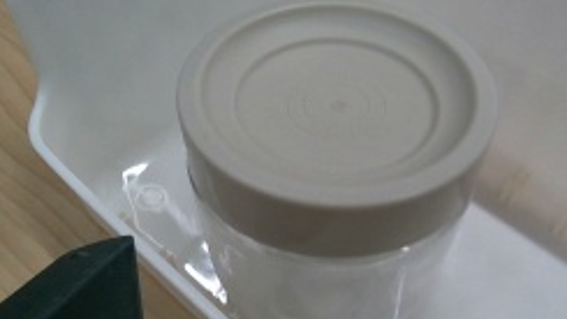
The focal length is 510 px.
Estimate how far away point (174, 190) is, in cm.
21.8
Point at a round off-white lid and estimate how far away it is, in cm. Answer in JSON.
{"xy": [339, 95], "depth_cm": 13.3}
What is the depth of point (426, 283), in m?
0.192
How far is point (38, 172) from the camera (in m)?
0.228
